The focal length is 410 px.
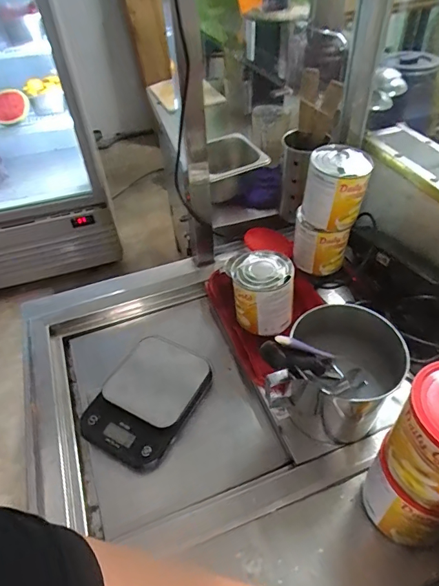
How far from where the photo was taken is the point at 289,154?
822mm

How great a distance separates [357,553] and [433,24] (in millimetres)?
2273

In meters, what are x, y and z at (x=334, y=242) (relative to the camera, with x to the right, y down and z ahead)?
(0.206, -0.091, 0.740)

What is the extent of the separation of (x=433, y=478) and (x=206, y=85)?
52.59 inches

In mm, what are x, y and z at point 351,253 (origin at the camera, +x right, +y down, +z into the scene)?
(264, -79, 828)

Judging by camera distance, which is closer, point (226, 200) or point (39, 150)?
point (226, 200)

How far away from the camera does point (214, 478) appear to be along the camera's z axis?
59.8 cm

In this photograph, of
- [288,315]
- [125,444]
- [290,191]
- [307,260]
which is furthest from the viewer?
[290,191]

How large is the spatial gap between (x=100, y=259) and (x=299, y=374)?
173.0cm

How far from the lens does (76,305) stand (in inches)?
30.48

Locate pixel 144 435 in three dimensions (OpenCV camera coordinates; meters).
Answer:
(-0.110, 0.207, 0.603)

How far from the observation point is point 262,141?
104.8 centimetres

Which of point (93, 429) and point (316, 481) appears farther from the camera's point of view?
point (93, 429)

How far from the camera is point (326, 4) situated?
974mm

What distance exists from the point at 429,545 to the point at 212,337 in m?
0.43

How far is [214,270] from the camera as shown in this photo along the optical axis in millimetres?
826

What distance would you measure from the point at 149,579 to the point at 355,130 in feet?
2.47

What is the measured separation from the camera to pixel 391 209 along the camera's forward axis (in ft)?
2.41

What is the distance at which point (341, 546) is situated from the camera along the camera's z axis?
0.48 meters

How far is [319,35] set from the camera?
1.04 meters

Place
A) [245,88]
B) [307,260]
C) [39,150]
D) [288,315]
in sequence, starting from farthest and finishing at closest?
[39,150]
[245,88]
[307,260]
[288,315]

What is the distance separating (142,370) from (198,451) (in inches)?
5.97

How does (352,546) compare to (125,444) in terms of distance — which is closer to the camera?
(352,546)
